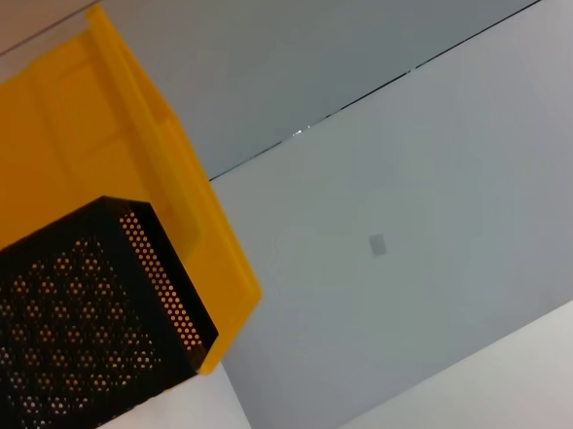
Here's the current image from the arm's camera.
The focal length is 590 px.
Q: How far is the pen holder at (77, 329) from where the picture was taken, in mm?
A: 210 mm
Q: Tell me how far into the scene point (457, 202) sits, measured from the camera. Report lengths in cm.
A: 85.6 cm
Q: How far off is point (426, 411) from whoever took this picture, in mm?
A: 1298 mm
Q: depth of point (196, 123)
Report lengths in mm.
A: 702 mm
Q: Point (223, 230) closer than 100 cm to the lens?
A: Yes
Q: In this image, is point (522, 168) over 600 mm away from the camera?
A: Yes
